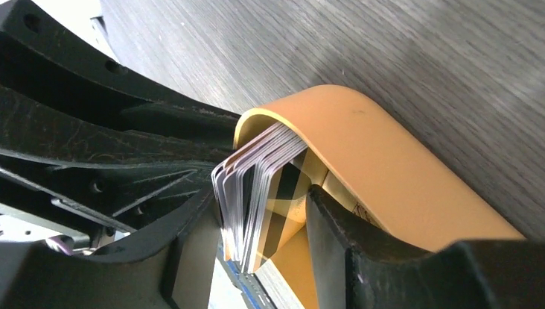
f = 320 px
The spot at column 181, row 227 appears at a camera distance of 91 mm.
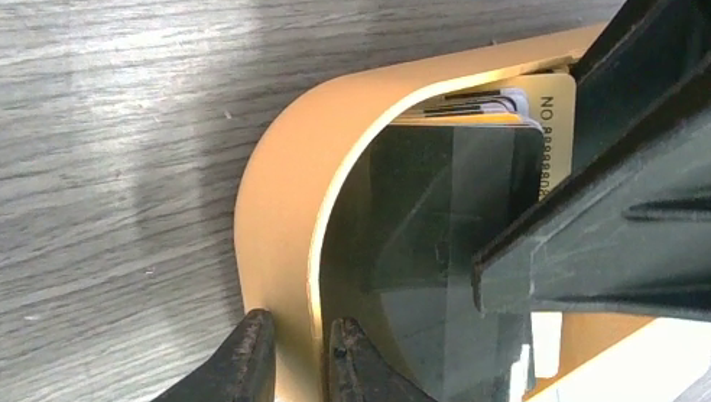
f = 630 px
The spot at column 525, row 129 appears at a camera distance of 143 mm.
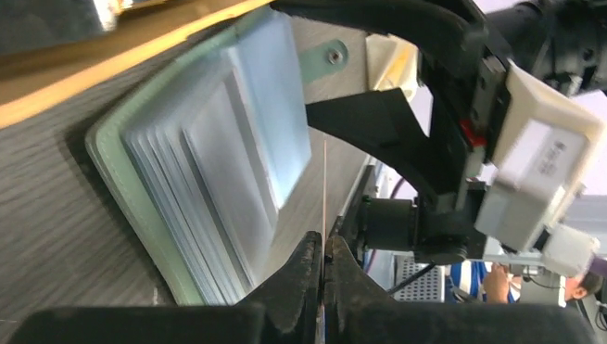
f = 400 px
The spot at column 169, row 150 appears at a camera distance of 139 mm.
